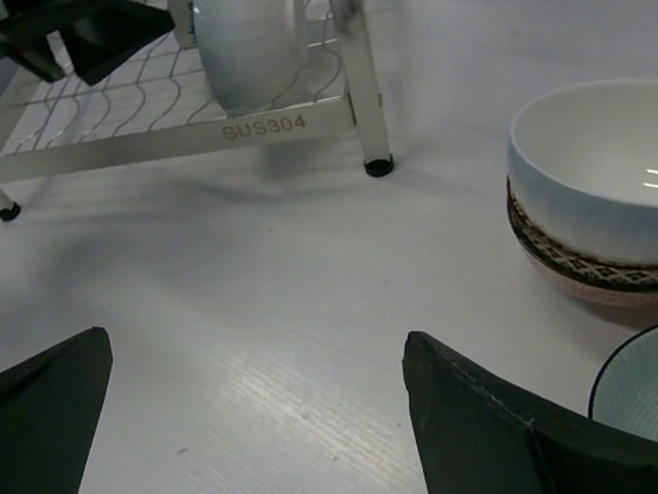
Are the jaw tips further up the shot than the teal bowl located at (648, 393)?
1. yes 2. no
1. yes
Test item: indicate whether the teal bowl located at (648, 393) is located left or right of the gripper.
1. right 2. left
1. right
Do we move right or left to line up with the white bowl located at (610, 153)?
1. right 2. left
1. right
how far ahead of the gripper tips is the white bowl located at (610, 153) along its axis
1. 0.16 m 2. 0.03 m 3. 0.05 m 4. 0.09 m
1. 0.16 m
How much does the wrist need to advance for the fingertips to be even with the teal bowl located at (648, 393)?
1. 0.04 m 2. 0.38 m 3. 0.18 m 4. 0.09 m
1. 0.04 m
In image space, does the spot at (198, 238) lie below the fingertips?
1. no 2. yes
1. no
